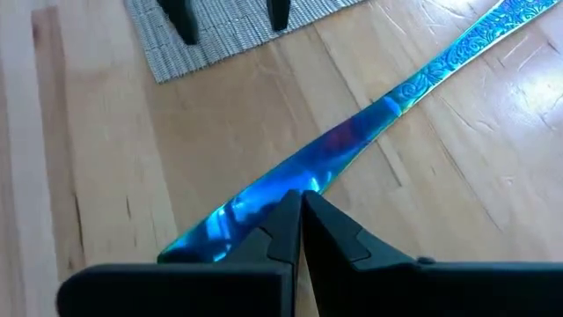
(1) i need the depth for the patterned handle at <480, 44>
Answer in cm. Roughly is fine.
Solution: 13 centimeters
(2) Find the distance between the point at <40, 192> and the camera. Answer in cm. Roughly is fine.
Solution: 12 centimeters
(3) Estimate depth: the point at <126, 55>. Answer in cm. Roughly is fine.
Solution: 14 centimeters
(4) depth of the point at <248, 117>
Answer in cm. Roughly is fine.
Solution: 13 centimeters
(5) Depth to the point at <276, 129>, please. Answer in cm. Roughly is fine.
Solution: 12 centimeters
(6) how far is the patterned handle at <480, 44> from the point at <75, 196> in real life
Answer in cm. Roughly is fine.
Solution: 19 centimeters
(7) Can you tell if the point at <296, 114> is more than 17 centimeters away from the camera?
Solution: No
